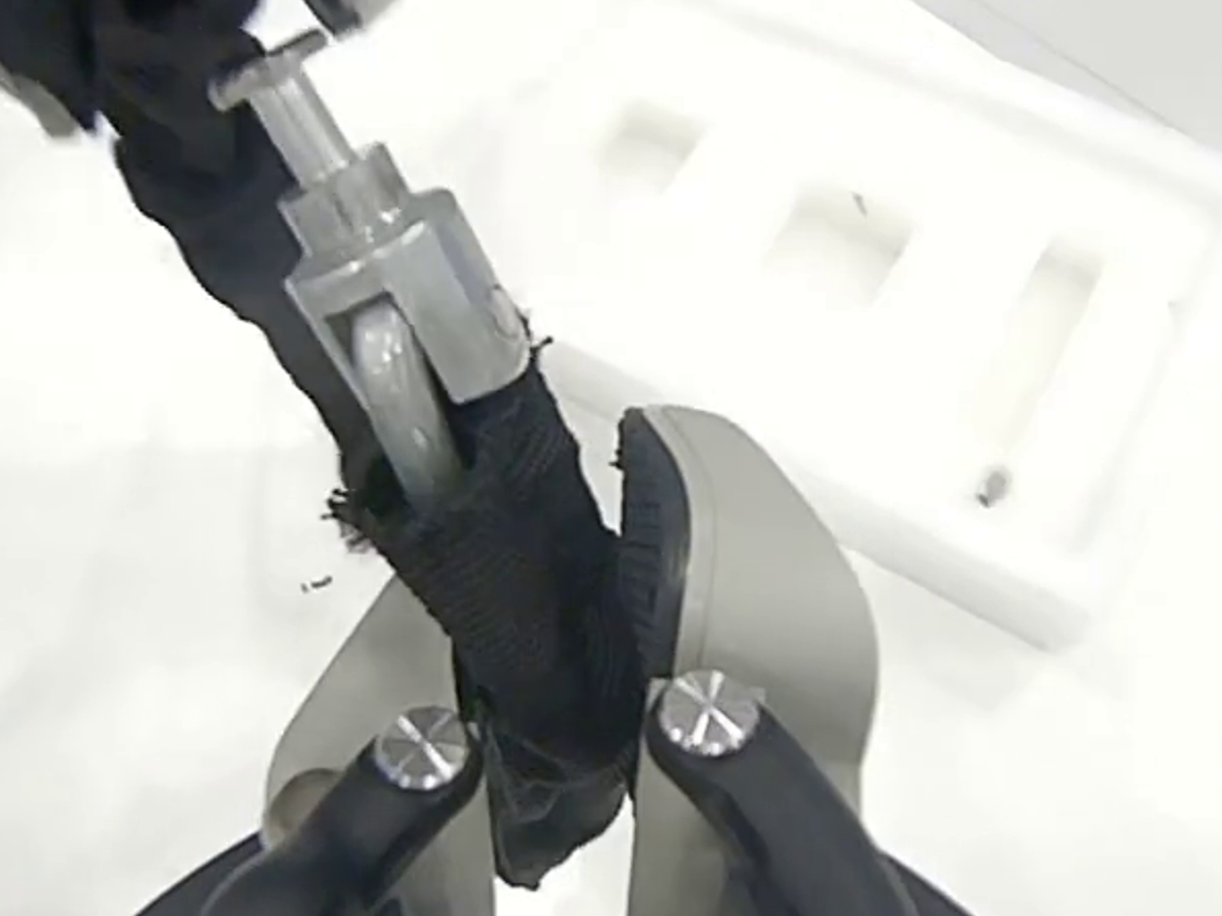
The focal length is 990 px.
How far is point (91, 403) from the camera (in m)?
0.422
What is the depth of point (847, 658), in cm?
10.2
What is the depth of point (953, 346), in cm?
37.0
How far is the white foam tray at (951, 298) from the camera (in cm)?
39.8
